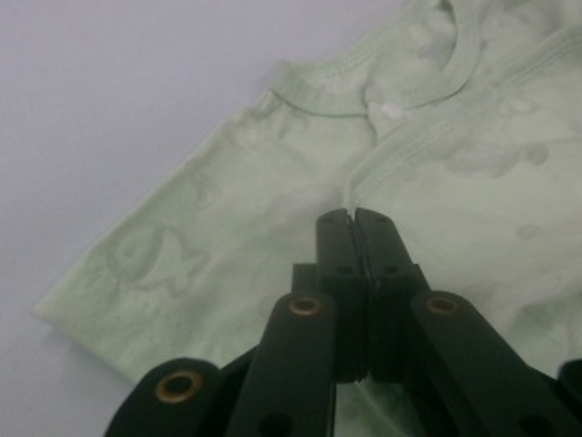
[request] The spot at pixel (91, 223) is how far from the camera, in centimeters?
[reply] 12.4 centimetres
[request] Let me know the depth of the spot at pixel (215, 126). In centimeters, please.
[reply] 14.5 centimetres
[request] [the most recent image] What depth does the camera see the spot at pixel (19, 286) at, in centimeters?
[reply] 11.3 centimetres
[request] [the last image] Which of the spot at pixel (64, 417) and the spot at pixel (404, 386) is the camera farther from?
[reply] the spot at pixel (64, 417)
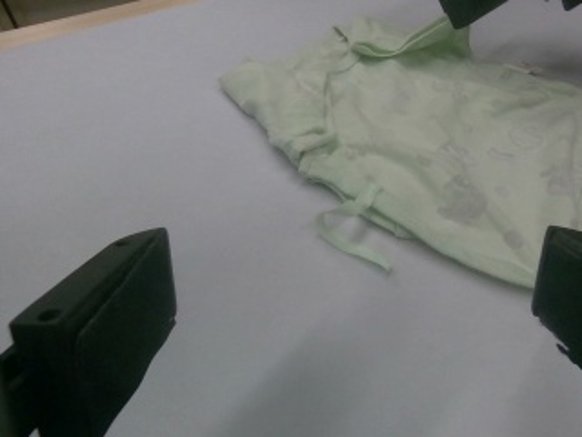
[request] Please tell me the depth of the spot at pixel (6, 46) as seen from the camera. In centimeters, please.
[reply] 37.4 centimetres
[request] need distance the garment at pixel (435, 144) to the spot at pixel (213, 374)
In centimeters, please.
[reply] 17.0 centimetres
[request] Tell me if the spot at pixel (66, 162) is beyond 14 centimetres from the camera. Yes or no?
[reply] yes
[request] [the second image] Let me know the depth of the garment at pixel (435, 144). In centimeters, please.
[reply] 22.5 centimetres
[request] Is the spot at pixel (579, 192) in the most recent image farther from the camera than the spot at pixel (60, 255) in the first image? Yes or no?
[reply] yes
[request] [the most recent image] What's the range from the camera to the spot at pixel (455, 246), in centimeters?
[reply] 17.8 centimetres
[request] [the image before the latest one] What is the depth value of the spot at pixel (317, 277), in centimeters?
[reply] 8.0 centimetres
